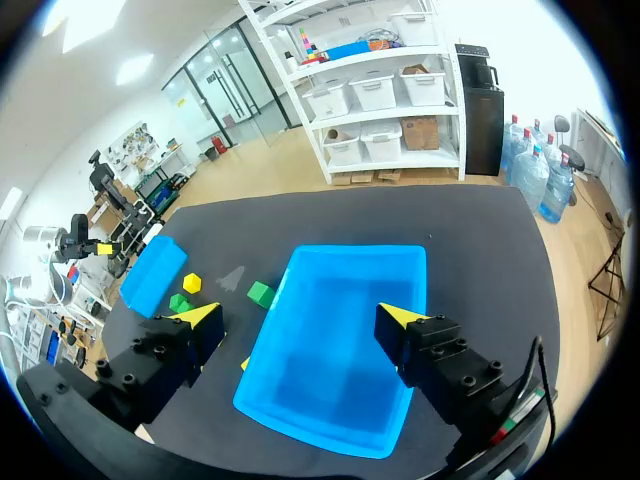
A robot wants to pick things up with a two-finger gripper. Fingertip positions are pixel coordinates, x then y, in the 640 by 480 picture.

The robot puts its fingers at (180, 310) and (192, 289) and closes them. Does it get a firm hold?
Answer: No

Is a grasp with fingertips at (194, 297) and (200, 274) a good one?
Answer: Yes

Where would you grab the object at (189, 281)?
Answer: [[187, 294], [204, 278]]

